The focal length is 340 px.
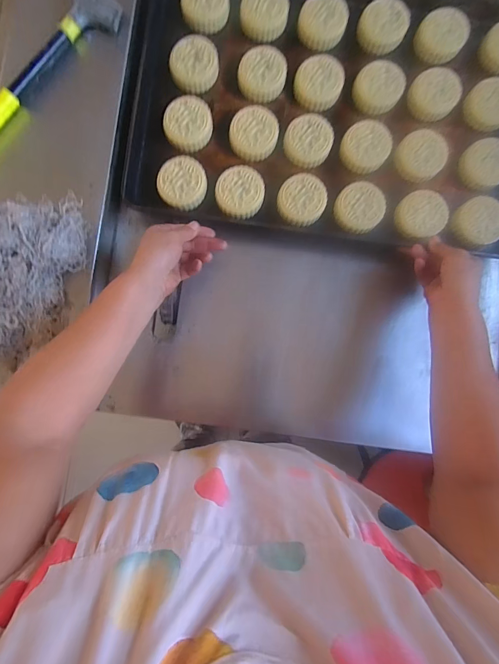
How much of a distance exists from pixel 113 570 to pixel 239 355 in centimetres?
37.6

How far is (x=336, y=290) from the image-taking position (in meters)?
0.535

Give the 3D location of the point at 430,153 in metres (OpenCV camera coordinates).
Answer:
(0.266, -0.261, 0.495)

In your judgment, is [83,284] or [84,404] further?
[83,284]

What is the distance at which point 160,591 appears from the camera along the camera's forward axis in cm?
18.8

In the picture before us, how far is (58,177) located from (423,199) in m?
0.549

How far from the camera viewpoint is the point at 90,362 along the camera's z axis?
0.345m

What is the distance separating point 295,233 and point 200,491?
1.321ft

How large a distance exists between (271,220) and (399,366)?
0.984 ft

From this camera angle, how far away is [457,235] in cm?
50.7

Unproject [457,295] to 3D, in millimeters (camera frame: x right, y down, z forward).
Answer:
(258, -46, 420)

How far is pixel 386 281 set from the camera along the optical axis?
51.3 centimetres

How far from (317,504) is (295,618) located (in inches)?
3.31

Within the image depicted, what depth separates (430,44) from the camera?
50.4cm

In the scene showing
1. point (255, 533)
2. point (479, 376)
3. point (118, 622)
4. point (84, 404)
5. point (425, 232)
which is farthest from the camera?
point (425, 232)

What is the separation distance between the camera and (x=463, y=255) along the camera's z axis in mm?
439

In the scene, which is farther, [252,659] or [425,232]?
[425,232]

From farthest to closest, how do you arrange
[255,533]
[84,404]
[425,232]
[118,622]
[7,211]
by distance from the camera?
[425,232], [7,211], [84,404], [255,533], [118,622]

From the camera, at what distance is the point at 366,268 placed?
0.517 m

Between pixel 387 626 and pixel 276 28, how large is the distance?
710 mm

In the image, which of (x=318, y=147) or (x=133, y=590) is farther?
(x=318, y=147)

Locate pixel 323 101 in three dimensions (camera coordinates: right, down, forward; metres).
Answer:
(0.113, -0.352, 0.514)

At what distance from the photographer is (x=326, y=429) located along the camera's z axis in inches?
21.26
